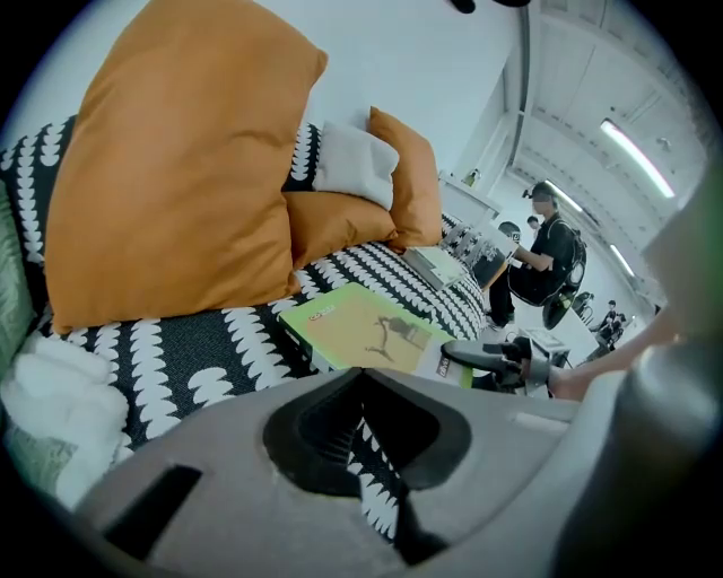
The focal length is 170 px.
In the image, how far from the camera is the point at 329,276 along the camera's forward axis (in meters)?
0.345

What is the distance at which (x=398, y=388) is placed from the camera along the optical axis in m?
0.072

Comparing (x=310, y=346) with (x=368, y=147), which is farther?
(x=368, y=147)

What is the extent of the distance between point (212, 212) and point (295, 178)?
281mm

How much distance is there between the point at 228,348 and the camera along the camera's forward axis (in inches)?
6.45

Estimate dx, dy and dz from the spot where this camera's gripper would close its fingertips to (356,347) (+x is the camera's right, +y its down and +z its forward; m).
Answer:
(-0.013, 0.020, 0.091)

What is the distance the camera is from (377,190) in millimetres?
426

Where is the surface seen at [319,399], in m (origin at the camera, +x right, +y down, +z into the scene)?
(-0.018, 0.048, 0.064)

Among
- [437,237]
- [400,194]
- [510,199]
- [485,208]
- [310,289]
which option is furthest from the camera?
[510,199]

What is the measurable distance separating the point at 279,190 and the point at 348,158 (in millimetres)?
247

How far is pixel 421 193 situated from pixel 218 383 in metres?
0.690

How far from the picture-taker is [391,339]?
22.4cm

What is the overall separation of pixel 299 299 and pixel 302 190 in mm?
279

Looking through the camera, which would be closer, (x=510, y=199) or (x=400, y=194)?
(x=400, y=194)

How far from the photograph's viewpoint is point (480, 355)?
188mm

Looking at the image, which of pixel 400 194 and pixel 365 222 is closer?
pixel 365 222

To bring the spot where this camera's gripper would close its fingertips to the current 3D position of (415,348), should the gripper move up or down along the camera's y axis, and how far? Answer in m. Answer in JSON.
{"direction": "down", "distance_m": 0.030}

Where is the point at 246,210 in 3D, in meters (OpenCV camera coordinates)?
(-0.127, -0.086, 0.160)

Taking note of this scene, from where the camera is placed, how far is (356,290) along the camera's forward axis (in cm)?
28.9

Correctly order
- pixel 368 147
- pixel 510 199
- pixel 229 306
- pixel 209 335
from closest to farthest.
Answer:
pixel 209 335 < pixel 229 306 < pixel 368 147 < pixel 510 199

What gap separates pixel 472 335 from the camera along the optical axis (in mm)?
398

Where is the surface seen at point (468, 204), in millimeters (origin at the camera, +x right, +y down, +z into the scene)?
(742, -570, 992)

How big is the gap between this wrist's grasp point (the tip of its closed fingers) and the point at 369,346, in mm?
100

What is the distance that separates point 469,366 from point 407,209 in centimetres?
48.0

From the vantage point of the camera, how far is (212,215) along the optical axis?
0.130 m

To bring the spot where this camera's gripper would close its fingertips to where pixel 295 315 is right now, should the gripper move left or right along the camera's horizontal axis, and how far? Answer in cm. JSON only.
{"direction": "left", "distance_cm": 9.3}

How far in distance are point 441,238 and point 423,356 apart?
72.5 centimetres
